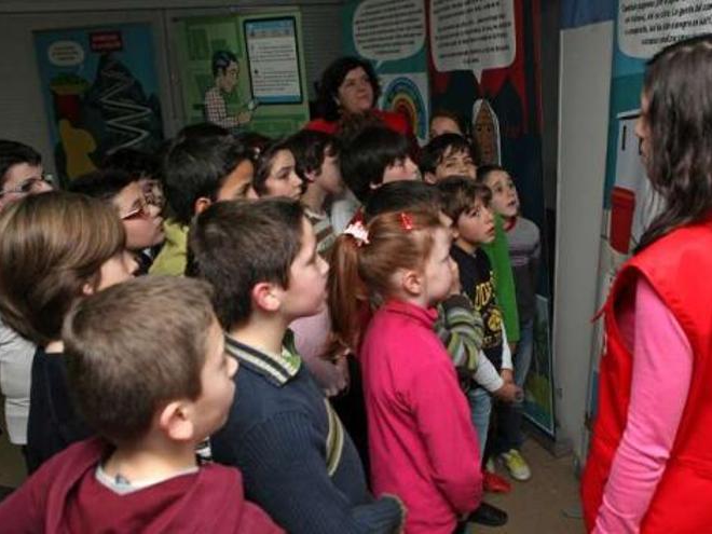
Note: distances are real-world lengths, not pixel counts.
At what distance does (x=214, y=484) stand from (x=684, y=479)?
2.54 ft

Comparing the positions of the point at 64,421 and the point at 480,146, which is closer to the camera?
the point at 64,421

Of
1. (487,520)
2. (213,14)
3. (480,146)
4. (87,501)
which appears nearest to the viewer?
(87,501)

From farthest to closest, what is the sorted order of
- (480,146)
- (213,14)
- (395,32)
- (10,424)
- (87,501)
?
(213,14) → (395,32) → (480,146) → (10,424) → (87,501)

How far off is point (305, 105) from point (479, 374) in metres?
2.65

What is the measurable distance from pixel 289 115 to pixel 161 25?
5.43ft

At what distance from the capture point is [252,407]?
112cm

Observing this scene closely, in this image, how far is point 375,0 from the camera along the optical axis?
4193 mm

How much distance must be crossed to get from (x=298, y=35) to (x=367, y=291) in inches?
112

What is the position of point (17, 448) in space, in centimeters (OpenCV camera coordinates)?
(-160, 86, 344)

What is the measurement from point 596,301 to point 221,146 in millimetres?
1384

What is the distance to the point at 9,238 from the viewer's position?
1.46 metres

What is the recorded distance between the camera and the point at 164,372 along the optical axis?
94 cm

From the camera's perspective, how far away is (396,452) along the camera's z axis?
1.55 metres

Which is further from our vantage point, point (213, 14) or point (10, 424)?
point (213, 14)

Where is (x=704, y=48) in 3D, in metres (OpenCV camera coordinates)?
(0.53, -0.33, 1.03)

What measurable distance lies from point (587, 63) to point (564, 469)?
1602mm

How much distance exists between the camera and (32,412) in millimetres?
1380

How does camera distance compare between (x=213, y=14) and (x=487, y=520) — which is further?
(x=213, y=14)

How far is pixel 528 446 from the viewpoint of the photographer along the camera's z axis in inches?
119

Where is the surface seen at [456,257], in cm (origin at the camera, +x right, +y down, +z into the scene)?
(33, -3, 228)

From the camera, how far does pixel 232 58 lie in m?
4.62

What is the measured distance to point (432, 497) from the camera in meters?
1.57
